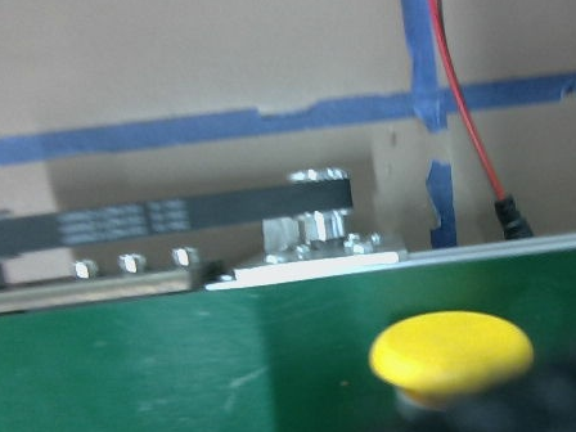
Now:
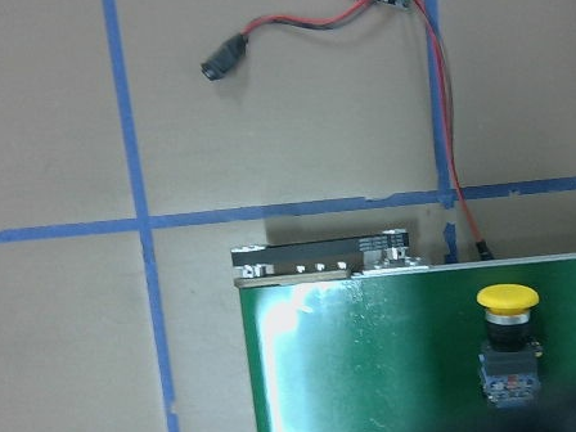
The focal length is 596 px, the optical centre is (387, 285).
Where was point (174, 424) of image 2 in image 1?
out of view
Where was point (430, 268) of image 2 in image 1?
[400, 258]
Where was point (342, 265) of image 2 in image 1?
[185, 258]
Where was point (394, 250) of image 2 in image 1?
[320, 220]
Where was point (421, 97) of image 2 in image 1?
out of view
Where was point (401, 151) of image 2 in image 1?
[332, 6]
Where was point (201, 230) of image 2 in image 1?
out of view
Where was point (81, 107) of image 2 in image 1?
out of view
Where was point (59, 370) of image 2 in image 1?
out of view
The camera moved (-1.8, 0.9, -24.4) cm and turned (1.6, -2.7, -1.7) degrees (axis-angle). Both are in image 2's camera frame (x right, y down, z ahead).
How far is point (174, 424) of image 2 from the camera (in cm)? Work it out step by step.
Same point in image 1: out of view, so can't triangulate
Depth by eye ≈ 50.0 cm
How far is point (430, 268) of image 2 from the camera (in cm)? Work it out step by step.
Same point in image 1: (400, 258)
Lens distortion: small
Corrected for the turn = (400, 258) rotated by (-1.6, 2.7, 1.7) degrees = (429, 275)
Parallax in y = 275 − 268 = 7 px, too small to triangulate
Depth by eye ≈ 40.7 cm
